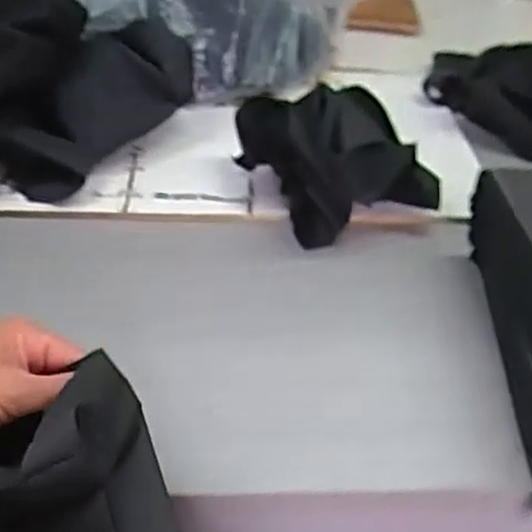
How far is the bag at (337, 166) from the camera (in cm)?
69.3
